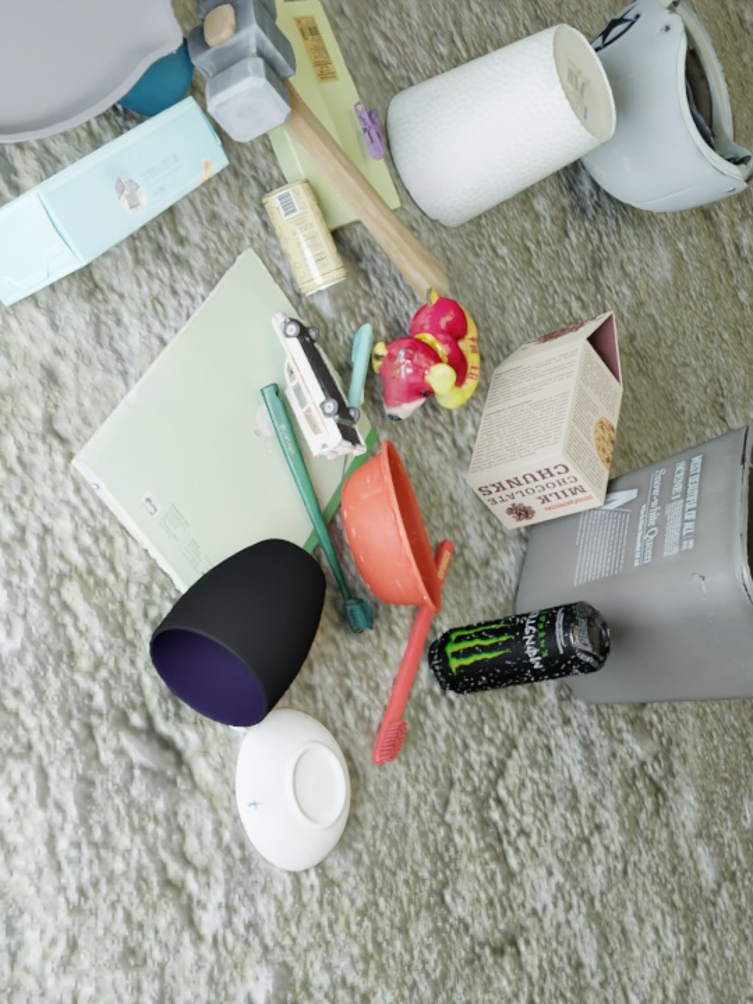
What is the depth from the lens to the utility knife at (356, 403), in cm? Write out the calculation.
Edge pixels: (363, 324), (351, 470)
Actual size parallel to the image plane ≈ 11.0 cm
Size in pixels = √((363 - 351)² + (470 - 324)²) = 146 px
Focal length ≈ 1280 px
Distance from the camera = focal length · actual size / size in pixels = 1280 · 11.0 / 146 = 96.4 cm
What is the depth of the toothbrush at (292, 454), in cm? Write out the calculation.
Edge pixels: (267, 385), (365, 631)
Actual size parallel to the image plane ≈ 18.7 cm
Size in pixels = √((365 - 267)² + (631 - 385)²) = 265 px
Distance from the camera = focal length · actual size / size in pixels = 1280 · 18.7 / 265 = 90.3 cm
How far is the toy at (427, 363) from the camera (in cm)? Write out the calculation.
Edge pixels: (439, 296), (440, 406)
Actual size parallel to the image plane ≈ 9.0 cm
Size in pixels = √((440 - 439)² + (406 - 296)²) = 110 px
Distance from the camera = focal length · actual size / size in pixels = 1280 · 9.0 / 110 = 104.7 cm
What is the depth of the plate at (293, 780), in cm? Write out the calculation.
Edge pixels: (292, 709), (292, 871)
Actual size parallel to the image plane ≈ 10.6 cm
Size in pixels = 871 - 709 = 162 px
Distance from the camera = focal length · actual size / size in pixels = 1280 · 10.6 / 162 = 83.8 cm
